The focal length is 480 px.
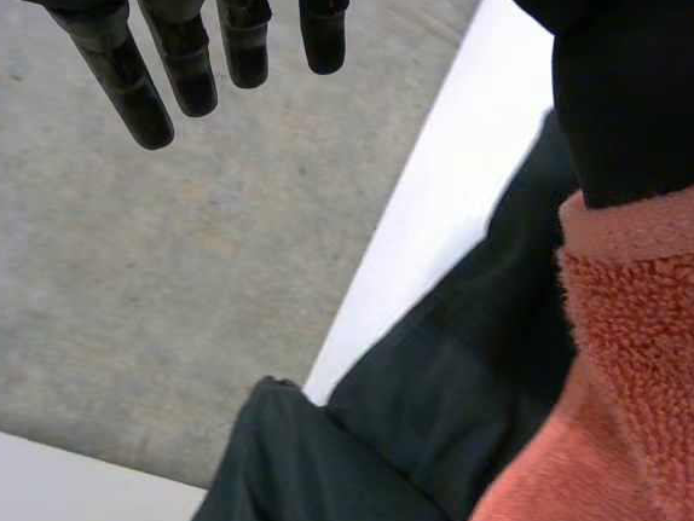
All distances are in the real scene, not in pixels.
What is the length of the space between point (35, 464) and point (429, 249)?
1.365 ft

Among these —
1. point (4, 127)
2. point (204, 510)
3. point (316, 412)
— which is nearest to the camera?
point (316, 412)

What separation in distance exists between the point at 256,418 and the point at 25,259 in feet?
0.984

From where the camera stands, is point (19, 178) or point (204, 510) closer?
point (204, 510)

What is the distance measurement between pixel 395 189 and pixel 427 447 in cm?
34.0

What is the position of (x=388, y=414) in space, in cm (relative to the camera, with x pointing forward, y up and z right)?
(24.8, -8.0, 2.2)

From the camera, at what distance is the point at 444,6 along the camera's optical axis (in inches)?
20.15

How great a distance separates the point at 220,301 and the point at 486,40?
37.9cm

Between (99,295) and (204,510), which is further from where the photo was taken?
(99,295)

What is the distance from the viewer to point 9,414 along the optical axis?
0.465 metres

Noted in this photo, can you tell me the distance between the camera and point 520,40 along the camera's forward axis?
0.416 metres

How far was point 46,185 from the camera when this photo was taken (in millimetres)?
448

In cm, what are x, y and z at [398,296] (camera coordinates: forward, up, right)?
(43.8, -3.3, 4.7)

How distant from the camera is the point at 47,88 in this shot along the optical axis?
435mm

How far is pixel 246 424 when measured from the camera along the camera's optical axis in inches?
13.60

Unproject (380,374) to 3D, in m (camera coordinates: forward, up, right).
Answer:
(0.272, -0.065, 0.019)

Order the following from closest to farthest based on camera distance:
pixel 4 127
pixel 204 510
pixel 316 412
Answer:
1. pixel 316 412
2. pixel 204 510
3. pixel 4 127

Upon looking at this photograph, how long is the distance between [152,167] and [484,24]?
0.366 metres

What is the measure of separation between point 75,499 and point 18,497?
4.4cm

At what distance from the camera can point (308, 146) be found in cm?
49.2

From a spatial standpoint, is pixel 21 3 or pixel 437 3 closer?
pixel 21 3

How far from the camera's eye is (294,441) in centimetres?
26.4

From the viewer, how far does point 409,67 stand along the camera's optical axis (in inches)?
20.03
